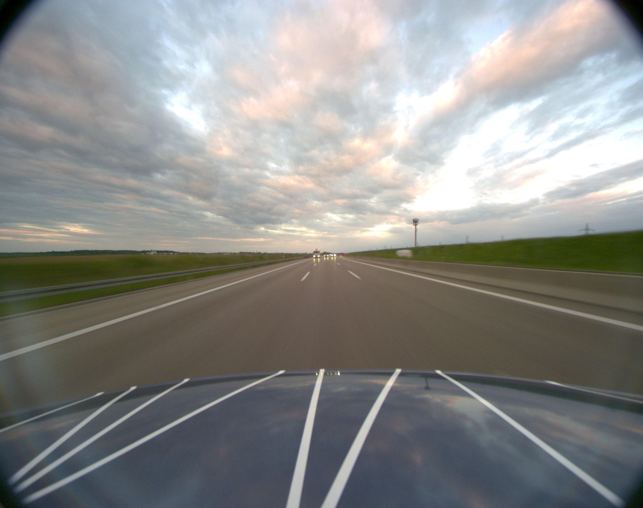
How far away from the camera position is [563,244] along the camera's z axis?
99.2 feet

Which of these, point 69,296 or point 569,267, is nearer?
point 69,296

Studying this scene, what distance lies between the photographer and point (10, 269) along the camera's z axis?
8.85m

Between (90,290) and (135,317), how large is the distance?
3705mm

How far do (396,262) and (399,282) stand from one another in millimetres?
10854

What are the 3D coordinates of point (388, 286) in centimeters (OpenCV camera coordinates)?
(323, 147, 1116)

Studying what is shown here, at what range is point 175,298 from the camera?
9.41m

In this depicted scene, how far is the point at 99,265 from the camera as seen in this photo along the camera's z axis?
12335mm

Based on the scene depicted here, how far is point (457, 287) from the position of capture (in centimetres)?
1026

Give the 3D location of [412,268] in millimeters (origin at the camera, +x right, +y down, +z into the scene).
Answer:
(7221, 948, 18220)

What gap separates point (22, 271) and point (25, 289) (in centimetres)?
115

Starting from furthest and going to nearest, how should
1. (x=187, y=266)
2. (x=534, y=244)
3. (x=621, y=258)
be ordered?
(x=534, y=244)
(x=621, y=258)
(x=187, y=266)

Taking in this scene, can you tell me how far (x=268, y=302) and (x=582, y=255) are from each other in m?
36.7

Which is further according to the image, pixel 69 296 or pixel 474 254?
pixel 474 254

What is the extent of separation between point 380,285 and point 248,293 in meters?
6.39

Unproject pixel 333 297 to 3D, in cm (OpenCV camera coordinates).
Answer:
(41, 155, 867)

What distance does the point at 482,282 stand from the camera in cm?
990

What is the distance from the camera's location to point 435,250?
64.9 metres

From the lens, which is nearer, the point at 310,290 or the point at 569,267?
the point at 310,290

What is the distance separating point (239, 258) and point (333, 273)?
18.7 meters

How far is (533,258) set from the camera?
1238 inches

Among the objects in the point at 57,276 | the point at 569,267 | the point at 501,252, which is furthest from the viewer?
the point at 501,252

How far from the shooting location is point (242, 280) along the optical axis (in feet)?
50.9
